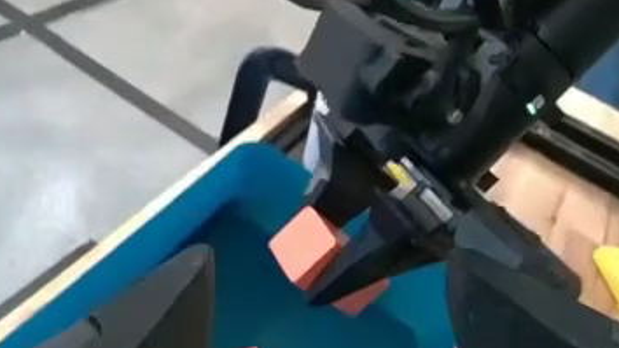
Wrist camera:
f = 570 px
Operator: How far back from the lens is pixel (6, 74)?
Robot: Approx. 1.67m
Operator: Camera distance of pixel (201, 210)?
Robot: Approx. 0.39m
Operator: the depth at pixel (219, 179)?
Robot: Approx. 0.39m
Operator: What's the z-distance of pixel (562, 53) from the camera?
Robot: Approx. 0.23m
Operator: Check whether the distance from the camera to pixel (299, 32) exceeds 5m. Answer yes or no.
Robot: No
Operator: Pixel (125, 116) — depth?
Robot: Approx. 1.68m
